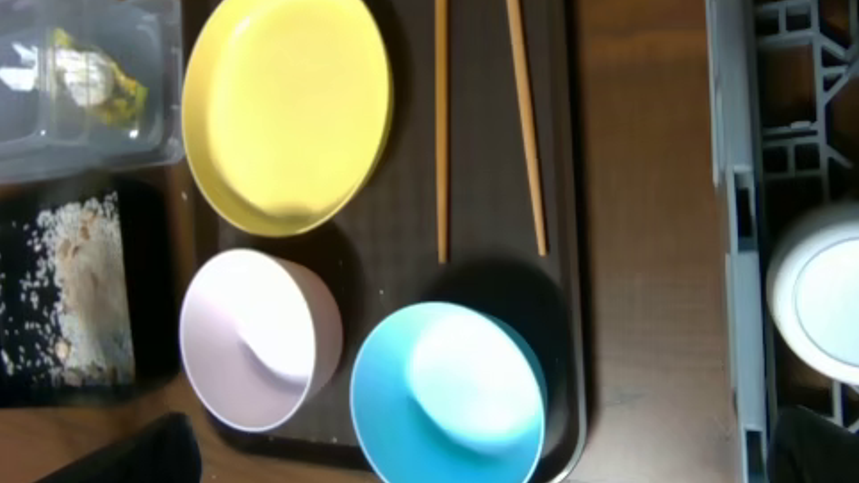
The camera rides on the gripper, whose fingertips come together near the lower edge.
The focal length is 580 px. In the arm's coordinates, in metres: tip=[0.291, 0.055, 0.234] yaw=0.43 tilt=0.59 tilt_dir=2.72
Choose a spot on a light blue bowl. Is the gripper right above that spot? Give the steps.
Light blue bowl: pixel (448, 382)
Going straight down, the gripper lands at: (655, 315)
Error right in the image ≈ -0.125 m
Error up in the image ≈ -0.048 m
Image right, in the arm's axes = (cos(yaw), sin(yaw)) = (cos(0.43), sin(0.43)) = (0.909, 0.417)
Image up, in the arm's axes = (-sin(yaw), cos(yaw)) = (-0.417, 0.909)
Move = error right × image right + error up × image up = -0.125 × (0.909, 0.417) + (-0.048) × (-0.417, 0.909) = (-0.094, -0.096) m
Goal = tip + move = (0.291, 0.055) + (-0.094, -0.096) = (0.197, -0.041) m
Length of the move = √((-0.094)² + (-0.096)²) = 0.134 m
Lined up (within 0.02 m)? 0.134 ≥ 0.02, so no
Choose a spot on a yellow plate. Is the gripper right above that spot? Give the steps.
Yellow plate: pixel (286, 106)
Going straight down, the gripper lands at: (655, 315)
Error right in the image ≈ -0.252 m
Error up in the image ≈ 0.137 m
Image right, in the arm's axes = (cos(yaw), sin(yaw)) = (cos(0.43), sin(0.43)) = (0.909, 0.417)
Image up, in the arm's axes = (-sin(yaw), cos(yaw)) = (-0.417, 0.909)
Move = error right × image right + error up × image up = -0.252 × (0.909, 0.417) + 0.137 × (-0.417, 0.909) = (-0.286, 0.019) m
Goal = tip + move = (0.291, 0.055) + (-0.286, 0.019) = (0.005, 0.074) m
Length of the move = √((-0.286)² + 0.019²) = 0.287 m
Lined up (within 0.02 m)? 0.287 ≥ 0.02, so no
